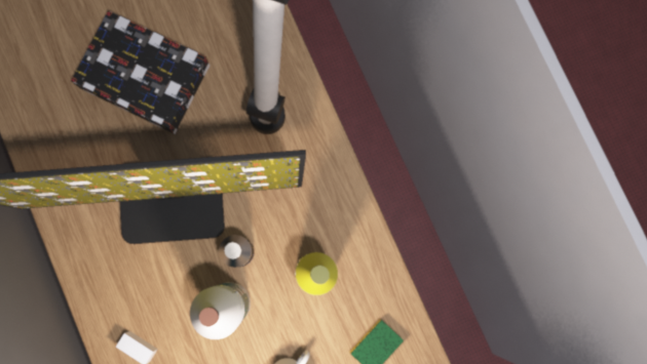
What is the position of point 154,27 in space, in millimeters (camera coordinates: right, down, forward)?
(-372, -341, 1271)

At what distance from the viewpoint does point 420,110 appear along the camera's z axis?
176.9 centimetres

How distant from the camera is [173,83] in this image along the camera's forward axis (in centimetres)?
119.7

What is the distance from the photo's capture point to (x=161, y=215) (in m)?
1.21

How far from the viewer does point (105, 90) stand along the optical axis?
1187 mm

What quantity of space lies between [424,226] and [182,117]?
46.92 inches

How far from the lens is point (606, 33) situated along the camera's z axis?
230.9cm

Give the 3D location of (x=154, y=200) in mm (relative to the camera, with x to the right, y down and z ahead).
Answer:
(-358, 39, 1209)

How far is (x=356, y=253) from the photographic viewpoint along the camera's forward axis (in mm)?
1227

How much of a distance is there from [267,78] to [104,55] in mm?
419

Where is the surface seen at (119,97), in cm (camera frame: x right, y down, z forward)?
(-42.3, -17.5, 118.6)

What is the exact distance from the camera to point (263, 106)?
111.0 cm

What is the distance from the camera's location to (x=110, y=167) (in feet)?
2.54

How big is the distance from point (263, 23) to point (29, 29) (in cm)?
70.5

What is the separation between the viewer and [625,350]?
1.17m
